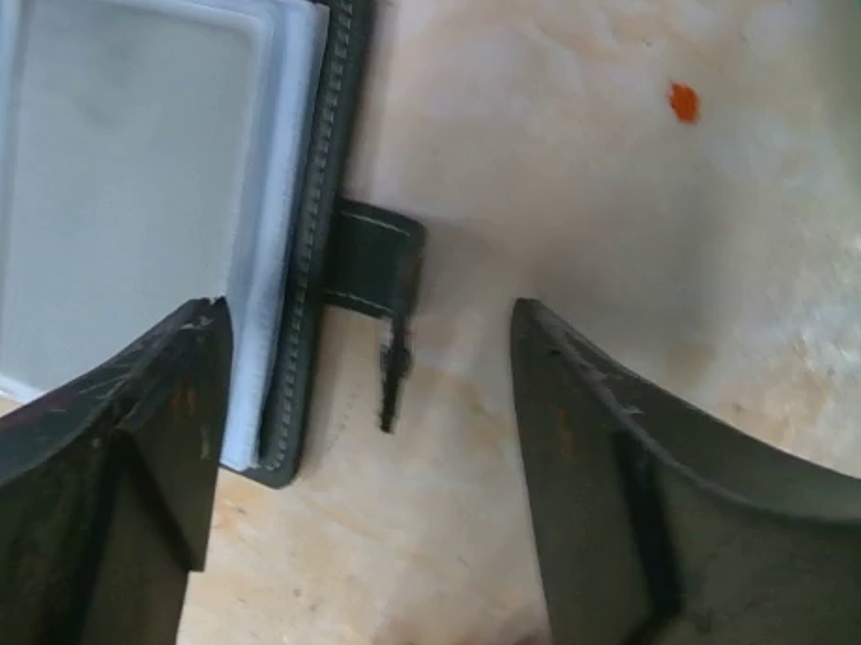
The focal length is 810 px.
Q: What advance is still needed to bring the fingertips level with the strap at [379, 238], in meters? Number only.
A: 0.016
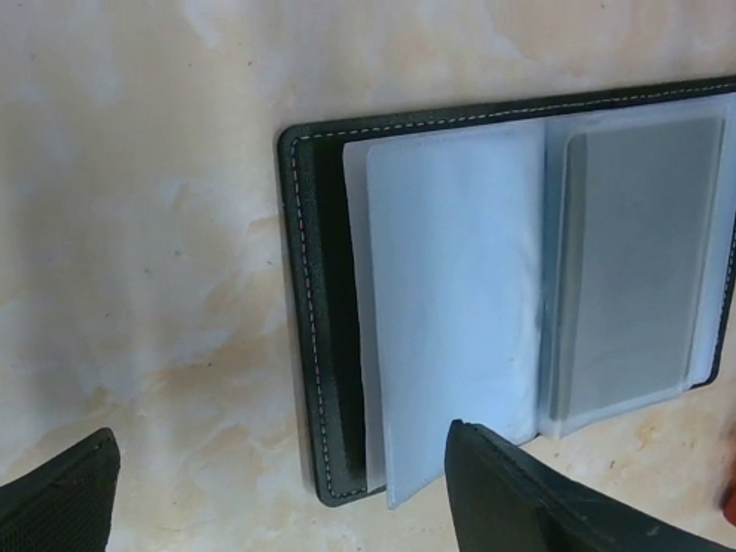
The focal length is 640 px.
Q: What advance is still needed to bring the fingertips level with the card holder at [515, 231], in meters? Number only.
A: 0.058
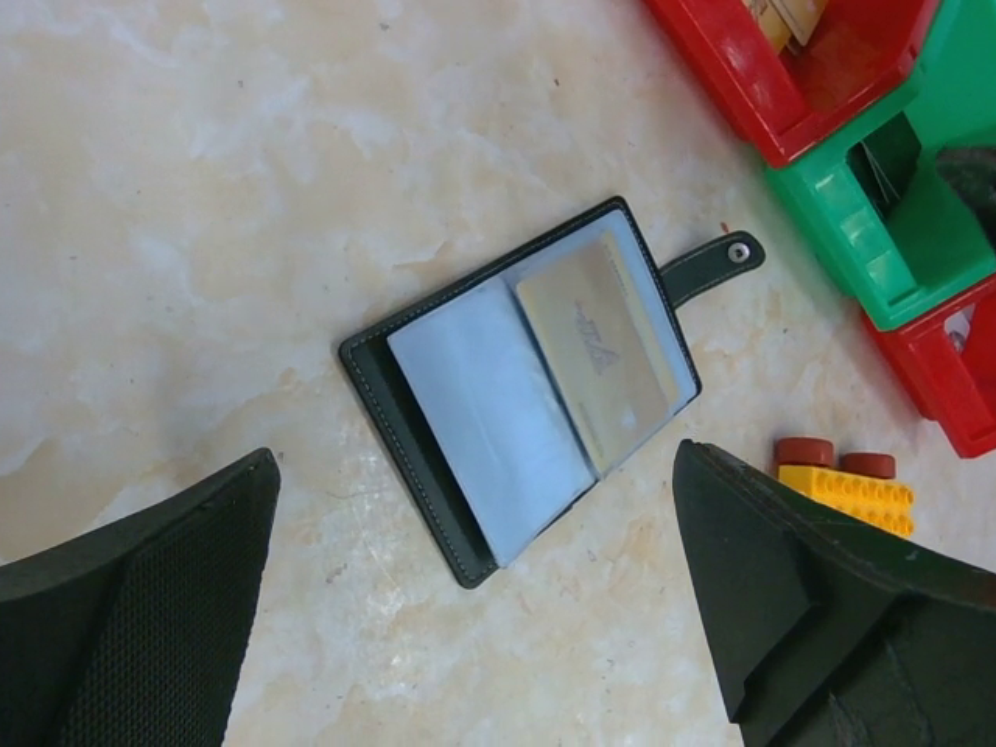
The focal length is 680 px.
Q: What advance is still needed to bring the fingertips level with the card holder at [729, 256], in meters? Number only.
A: 0.173
